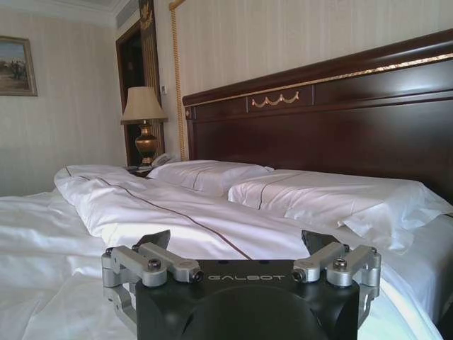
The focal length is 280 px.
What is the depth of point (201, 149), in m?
2.23
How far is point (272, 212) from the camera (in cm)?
105.5
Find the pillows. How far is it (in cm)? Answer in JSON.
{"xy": [283, 183], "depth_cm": 110.0}
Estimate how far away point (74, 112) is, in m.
3.37
